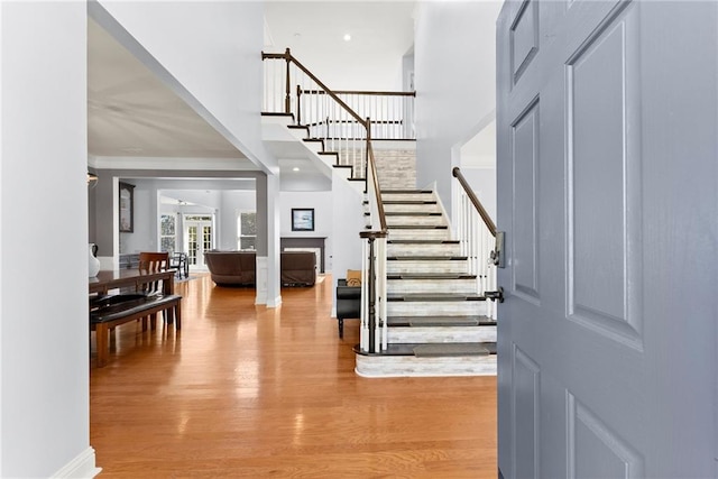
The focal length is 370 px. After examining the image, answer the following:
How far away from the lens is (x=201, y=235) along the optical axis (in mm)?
13156

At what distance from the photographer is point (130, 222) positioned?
995 cm

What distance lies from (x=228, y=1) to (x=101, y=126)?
2.38m

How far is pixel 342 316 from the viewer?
12.8ft

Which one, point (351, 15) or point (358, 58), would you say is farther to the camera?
point (358, 58)

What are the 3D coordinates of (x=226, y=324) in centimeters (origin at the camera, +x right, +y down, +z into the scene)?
(-170, 109, 473)

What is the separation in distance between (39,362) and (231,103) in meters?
3.05

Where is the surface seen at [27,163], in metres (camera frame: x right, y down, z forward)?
(-1.18, -0.27, 1.32)

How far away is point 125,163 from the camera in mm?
6449

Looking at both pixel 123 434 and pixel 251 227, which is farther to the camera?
pixel 251 227

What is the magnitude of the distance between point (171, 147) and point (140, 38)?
13.1 feet

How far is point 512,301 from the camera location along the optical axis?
118cm

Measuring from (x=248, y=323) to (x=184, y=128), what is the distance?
8.52ft

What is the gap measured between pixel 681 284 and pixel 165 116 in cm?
472

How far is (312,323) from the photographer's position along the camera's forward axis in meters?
4.73

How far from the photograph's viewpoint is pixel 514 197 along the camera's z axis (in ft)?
3.85

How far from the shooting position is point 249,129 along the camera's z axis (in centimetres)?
454

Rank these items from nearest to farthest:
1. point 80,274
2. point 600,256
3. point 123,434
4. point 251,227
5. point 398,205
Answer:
point 600,256 → point 80,274 → point 123,434 → point 398,205 → point 251,227

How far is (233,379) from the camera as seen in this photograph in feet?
9.32

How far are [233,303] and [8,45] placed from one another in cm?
550

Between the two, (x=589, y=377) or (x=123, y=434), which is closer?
(x=589, y=377)

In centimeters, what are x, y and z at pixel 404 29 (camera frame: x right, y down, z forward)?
(91, -420, 741)

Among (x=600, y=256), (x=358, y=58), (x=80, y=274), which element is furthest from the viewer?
(x=358, y=58)
